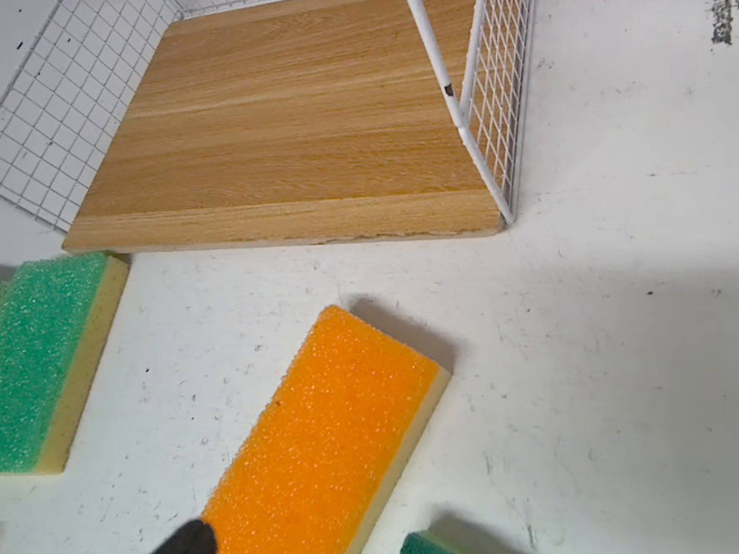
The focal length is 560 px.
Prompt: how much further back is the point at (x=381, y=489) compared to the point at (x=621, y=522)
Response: Roughly 39 mm

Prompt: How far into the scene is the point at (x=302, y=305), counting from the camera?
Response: Roughly 321 mm

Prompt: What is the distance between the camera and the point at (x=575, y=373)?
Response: Roughly 238 mm

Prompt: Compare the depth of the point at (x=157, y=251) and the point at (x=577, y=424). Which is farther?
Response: The point at (x=157, y=251)

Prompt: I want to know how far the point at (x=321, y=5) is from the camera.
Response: Roughly 399 mm

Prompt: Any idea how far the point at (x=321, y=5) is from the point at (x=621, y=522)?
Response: Roughly 355 mm

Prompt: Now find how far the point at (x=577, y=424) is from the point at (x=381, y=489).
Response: Roughly 87 mm

